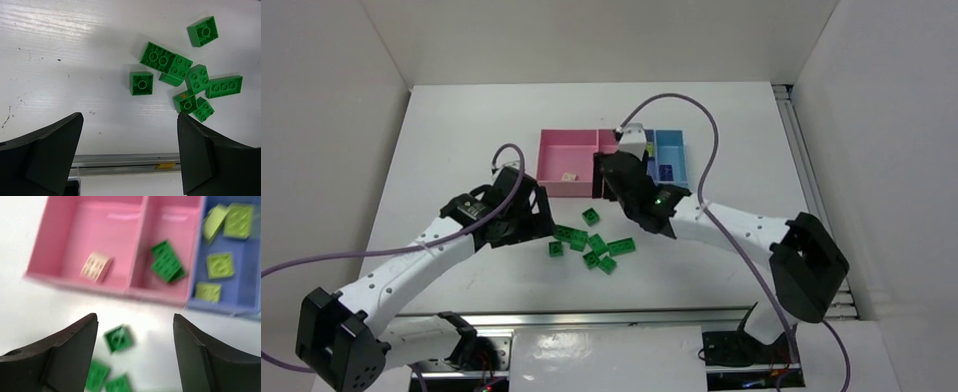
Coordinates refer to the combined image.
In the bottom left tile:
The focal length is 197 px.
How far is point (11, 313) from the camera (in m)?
0.341
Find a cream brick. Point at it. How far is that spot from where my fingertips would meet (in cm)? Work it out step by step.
Where the fingertips would meet: pixel (134, 318), depth ≈ 14.9 cm
Cream brick: pixel (97, 267), depth ≈ 30.1 cm
Forward = object depth − fingertip depth = 30.1 − 14.9 = 15.2 cm
Right of the fingertips ≈ -6.4 cm
Down from the fingertips ≈ -5.9 cm
Total distance = √(forward² + right² + down²) = √(15.2² + (-6.4)² + (-5.9)²) = 17.5 cm
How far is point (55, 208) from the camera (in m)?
0.303
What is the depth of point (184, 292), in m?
0.293
